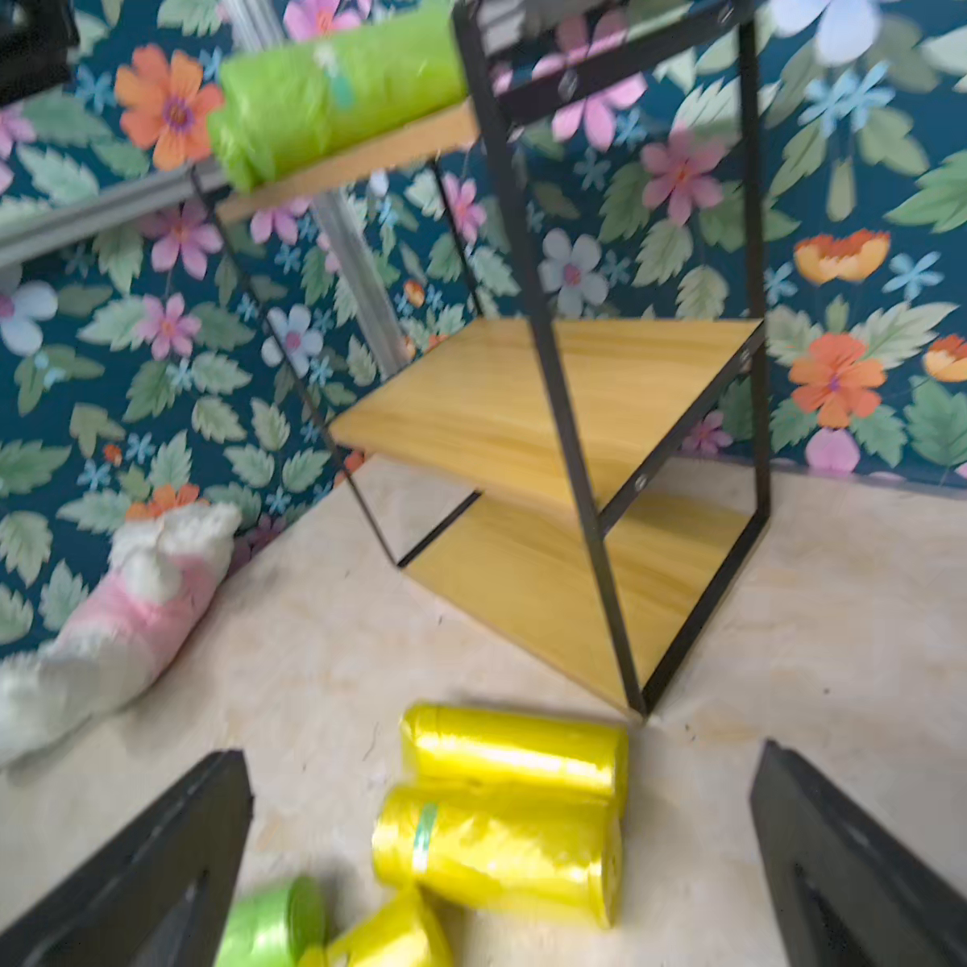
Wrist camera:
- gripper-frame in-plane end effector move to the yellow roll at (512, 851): Right 0 in, then down 8 in
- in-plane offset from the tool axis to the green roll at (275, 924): Left 5 in, then down 10 in
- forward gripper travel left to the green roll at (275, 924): 4 in
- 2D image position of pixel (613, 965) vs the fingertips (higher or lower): Lower
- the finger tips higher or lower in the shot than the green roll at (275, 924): Higher
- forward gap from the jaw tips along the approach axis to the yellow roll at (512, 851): 4 in
